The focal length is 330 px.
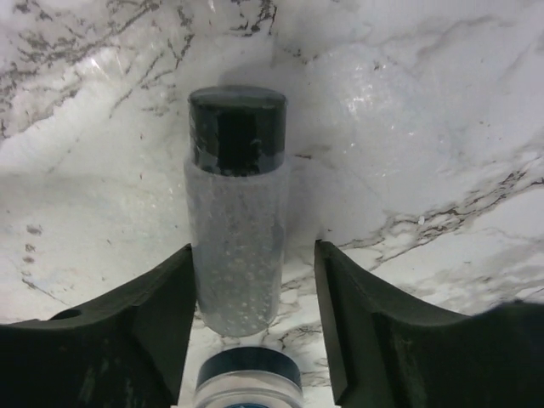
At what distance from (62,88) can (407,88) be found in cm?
12.0

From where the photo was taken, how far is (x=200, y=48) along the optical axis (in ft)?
0.355

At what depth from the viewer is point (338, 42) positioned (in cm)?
10.9

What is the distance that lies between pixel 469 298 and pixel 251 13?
0.173 meters

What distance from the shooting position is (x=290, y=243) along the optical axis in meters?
0.152

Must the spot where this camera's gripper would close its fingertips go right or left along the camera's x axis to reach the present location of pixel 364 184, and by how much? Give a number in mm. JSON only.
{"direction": "right", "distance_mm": 43}

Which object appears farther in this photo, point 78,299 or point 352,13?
point 78,299

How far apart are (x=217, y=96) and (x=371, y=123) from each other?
2.32 inches

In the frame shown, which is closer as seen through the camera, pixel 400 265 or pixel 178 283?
pixel 178 283

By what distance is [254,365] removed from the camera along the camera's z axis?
18.2 centimetres

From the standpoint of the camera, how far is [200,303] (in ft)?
0.459

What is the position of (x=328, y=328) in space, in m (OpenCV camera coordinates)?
(0.020, 0.046, 0.125)

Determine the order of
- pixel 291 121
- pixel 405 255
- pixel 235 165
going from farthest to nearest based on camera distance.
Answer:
pixel 405 255 > pixel 291 121 > pixel 235 165

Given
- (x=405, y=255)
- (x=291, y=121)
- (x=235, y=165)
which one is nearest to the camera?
(x=235, y=165)

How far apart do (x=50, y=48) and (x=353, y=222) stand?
129mm

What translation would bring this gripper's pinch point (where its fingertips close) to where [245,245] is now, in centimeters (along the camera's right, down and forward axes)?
(-0.4, -0.6, -3.2)

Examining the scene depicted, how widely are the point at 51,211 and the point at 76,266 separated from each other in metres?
0.031

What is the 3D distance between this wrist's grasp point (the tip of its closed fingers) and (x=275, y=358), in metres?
0.080

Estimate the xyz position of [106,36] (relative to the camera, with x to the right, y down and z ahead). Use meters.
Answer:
(-0.054, -0.054, 0.105)

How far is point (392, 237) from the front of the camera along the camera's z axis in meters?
0.153

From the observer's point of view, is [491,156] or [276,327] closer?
[491,156]

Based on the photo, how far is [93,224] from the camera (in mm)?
143

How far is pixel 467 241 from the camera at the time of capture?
0.511 ft

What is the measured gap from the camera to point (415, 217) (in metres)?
0.147

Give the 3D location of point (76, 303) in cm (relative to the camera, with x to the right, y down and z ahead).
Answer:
(-10.0, 4.9, 16.7)

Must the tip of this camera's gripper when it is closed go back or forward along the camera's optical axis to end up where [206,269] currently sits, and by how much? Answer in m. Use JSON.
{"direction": "back", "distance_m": 0.024}

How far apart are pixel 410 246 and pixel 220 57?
0.116 m
